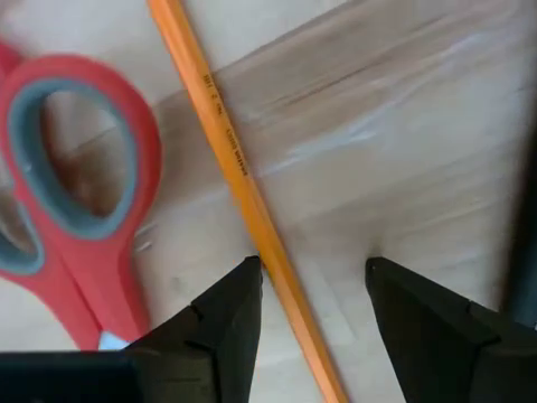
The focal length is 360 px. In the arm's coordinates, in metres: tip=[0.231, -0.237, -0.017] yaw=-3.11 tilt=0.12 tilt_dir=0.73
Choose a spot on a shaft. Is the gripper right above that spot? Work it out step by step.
Shaft: pixel (269, 263)
Where the gripper would land: (313, 268)
Error right in the image: about -0.013 m
Error up in the image: about 0.006 m
Image right, in the arm's axes = (cos(yaw), sin(yaw)) = (cos(-3.11), sin(-3.11)) = (-1.000, -0.032)
Image up, in the arm's axes = (-sin(yaw), cos(yaw)) = (0.032, -1.000)
Move = error right * image right + error up * image up = -0.013 * (-1.000, -0.032) + 0.006 * (0.032, -1.000) = (0.013, -0.006) m
Target = tip + move = (0.231, -0.237) + (0.013, -0.006) = (0.244, -0.243) m
Length of the move = sqrt(0.013^2 + (-0.006)^2) = 0.014 m
Lined up (within 0.02 m)? 0.014 < 0.02, so yes
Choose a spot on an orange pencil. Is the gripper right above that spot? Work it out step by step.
Orange pencil: pixel (222, 146)
Where the gripper would land: (313, 268)
Error right in the image: about -0.024 m
Error up in the image: about 0.039 m
Image right, in the arm's axes = (cos(yaw), sin(yaw)) = (cos(-3.11), sin(-3.11)) = (-1.000, -0.032)
Image up, in the arm's axes = (-sin(yaw), cos(yaw)) = (0.032, -1.000)
Move = error right * image right + error up * image up = -0.024 * (-1.000, -0.032) + 0.039 * (0.032, -1.000) = (0.025, -0.038) m
Target = tip + move = (0.231, -0.237) + (0.025, -0.038) = (0.256, -0.275) m
Length of the move = sqrt(0.025^2 + (-0.038)^2) = 0.045 m
Lined up (within 0.02 m)? 0.045 >= 0.02, so no
